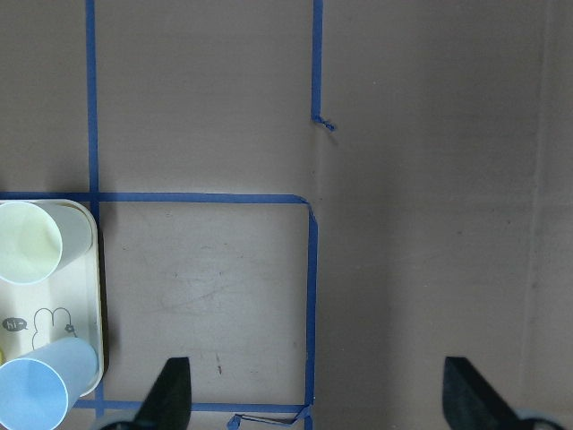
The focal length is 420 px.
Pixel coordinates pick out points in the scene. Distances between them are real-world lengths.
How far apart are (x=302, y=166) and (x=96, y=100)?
0.231 m

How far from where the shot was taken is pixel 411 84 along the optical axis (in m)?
0.438

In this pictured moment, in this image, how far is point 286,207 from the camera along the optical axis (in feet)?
1.480

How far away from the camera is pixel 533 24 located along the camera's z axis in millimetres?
432

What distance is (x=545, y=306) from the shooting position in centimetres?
45.8

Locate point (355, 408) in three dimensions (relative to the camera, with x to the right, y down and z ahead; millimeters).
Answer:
(76, 218, 471)

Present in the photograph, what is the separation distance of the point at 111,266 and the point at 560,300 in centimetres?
49.9

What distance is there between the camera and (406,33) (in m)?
0.434

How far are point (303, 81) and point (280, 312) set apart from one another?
0.826ft

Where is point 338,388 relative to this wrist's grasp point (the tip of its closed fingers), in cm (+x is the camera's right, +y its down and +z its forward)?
(4.4, 13.6, 30.9)

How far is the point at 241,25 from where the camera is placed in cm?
43.5

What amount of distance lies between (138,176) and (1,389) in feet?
0.806

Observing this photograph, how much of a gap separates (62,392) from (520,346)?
504 millimetres

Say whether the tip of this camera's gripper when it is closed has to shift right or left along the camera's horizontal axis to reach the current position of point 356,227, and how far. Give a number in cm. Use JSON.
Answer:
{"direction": "right", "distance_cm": 6.2}

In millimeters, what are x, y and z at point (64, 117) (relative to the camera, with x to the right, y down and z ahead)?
(-241, -106, 445)

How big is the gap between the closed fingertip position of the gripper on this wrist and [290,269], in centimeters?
29.7

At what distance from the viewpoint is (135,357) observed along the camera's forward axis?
1.538 feet

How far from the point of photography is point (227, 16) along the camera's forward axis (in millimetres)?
434

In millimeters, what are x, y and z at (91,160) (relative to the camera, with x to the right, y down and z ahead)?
(-213, -61, 450)

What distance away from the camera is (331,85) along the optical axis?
0.439 m

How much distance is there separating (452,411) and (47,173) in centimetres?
46.0

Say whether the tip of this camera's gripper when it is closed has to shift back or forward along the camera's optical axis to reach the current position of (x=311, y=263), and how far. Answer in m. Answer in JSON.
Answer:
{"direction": "forward", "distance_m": 0.296}
